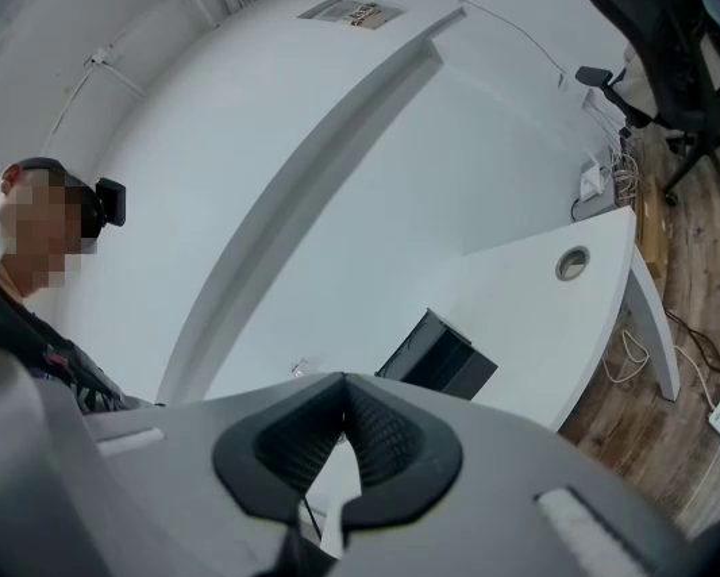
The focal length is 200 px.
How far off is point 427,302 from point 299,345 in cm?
50.1

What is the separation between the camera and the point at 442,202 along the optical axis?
725mm

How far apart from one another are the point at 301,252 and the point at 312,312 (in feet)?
0.765

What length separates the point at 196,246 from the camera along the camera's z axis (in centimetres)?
61.1

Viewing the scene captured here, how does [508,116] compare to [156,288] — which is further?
[508,116]

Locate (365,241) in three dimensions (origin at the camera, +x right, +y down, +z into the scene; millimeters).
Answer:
(21, -173, 734)

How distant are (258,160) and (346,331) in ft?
2.298

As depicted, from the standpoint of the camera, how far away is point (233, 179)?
0.602 metres

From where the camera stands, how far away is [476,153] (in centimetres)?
71.9

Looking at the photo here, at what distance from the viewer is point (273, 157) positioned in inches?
23.26

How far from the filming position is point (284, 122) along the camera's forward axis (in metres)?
0.588

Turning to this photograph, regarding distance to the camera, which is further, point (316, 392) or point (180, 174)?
point (180, 174)

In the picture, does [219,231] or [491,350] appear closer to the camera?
[491,350]

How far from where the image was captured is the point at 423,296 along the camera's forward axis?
0.729 metres

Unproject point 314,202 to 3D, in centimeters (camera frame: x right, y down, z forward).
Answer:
(-17.7, -33.8, 74.2)

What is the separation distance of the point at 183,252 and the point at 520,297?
1.030 m

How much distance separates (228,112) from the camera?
1.985 ft

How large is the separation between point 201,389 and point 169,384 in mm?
155

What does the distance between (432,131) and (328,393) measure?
1.019 meters

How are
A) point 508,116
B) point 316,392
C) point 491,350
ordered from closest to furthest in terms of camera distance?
point 316,392 < point 491,350 < point 508,116

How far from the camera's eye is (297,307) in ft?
2.433

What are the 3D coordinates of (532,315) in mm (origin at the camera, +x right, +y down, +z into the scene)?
(284, 47, 283)

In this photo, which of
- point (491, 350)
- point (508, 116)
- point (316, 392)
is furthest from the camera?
point (508, 116)
